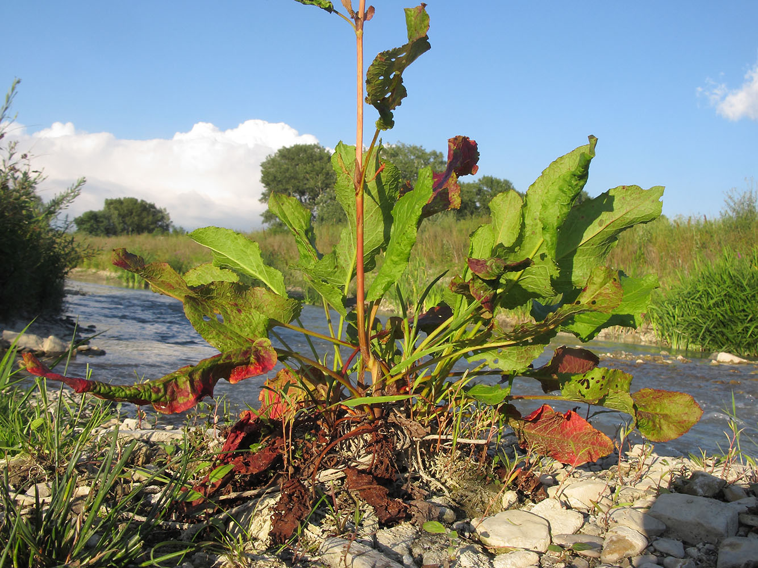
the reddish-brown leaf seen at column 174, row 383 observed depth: 0.756 m
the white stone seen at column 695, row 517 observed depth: 0.846 m
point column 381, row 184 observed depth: 0.939 m
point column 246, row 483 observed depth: 0.855 m
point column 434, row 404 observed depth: 0.945 m
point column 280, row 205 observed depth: 0.998 m
